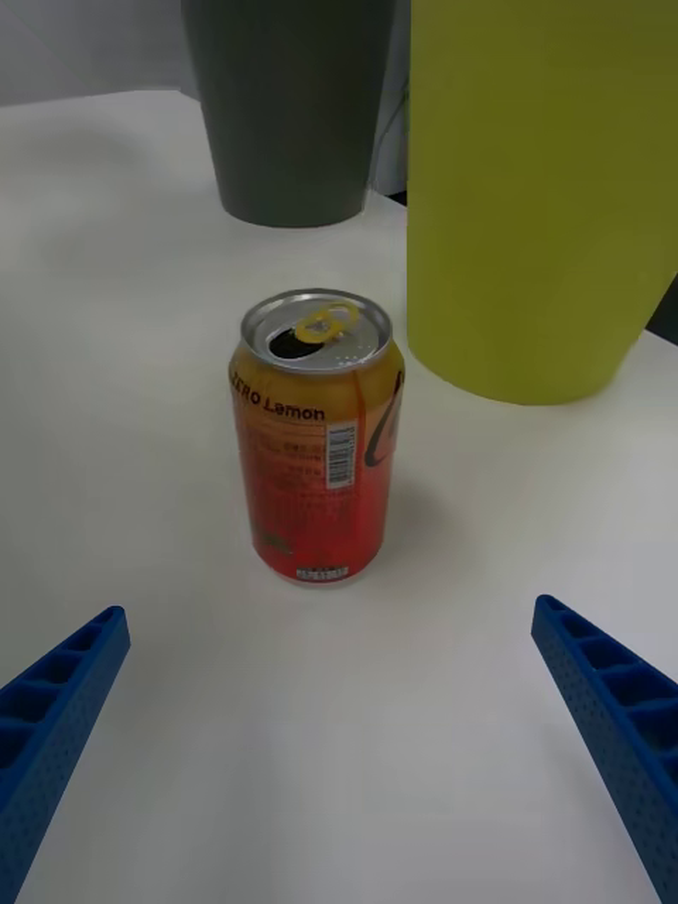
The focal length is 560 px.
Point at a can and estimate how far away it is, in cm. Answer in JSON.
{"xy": [315, 437], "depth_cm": 19.5}
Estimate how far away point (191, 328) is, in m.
0.429
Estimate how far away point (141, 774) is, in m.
0.203
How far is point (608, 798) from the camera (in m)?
0.205
